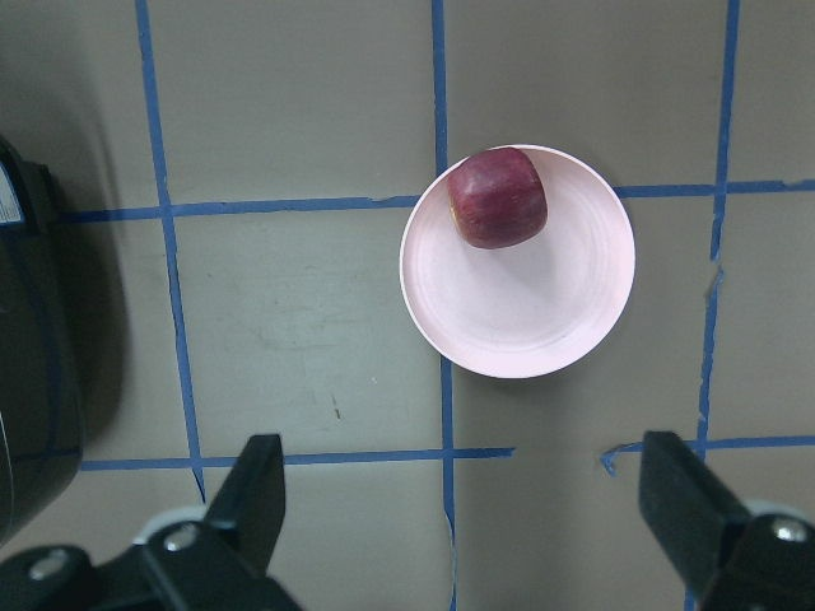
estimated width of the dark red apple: 69 mm
